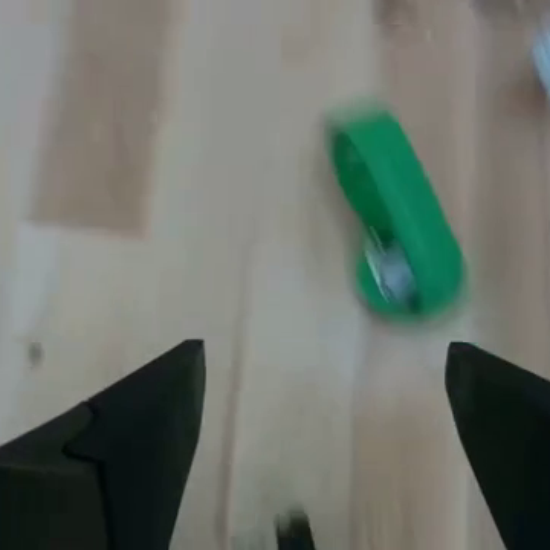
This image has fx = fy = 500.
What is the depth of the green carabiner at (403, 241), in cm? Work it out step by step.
True size ~ 7.7 cm
Opposite edges: (375, 108), (420, 319)
Apparent size = sqrt((420 - 375)**2 + (319 - 108)**2) = 216 px
Distance = focal length * true size / apparent size = 500 * 7.7 / 216 = 17.8 cm
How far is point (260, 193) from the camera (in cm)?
20.1
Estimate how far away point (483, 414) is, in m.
0.090
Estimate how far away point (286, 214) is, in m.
0.200
